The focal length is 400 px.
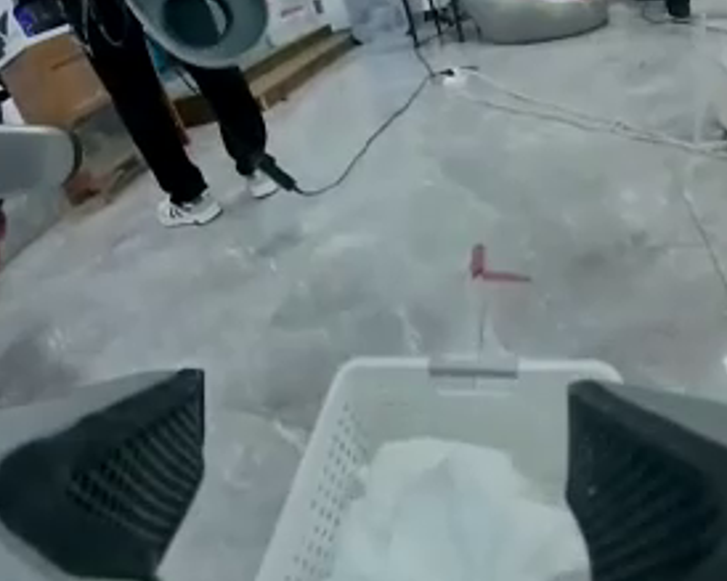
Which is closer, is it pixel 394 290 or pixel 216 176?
pixel 394 290

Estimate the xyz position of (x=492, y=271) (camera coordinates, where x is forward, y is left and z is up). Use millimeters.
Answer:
(729, -237, 29)

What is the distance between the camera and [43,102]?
1.30 m

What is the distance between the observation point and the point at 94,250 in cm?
130.7

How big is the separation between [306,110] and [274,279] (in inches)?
49.63

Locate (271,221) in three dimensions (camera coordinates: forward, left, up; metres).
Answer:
(1.099, 0.256, 0.186)

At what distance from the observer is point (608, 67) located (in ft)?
4.10

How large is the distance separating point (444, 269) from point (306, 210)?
0.48 metres

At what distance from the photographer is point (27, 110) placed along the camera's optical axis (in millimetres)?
1370

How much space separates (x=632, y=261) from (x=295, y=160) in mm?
1115

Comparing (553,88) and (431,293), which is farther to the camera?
(553,88)

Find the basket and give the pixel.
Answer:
[290,577]

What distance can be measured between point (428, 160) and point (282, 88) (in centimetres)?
149.0

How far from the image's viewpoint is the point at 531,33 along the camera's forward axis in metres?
1.70

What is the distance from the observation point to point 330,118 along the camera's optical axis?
162.8cm

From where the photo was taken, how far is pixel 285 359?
0.72m

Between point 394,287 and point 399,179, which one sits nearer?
point 394,287

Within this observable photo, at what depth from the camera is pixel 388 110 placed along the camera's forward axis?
150.7 cm
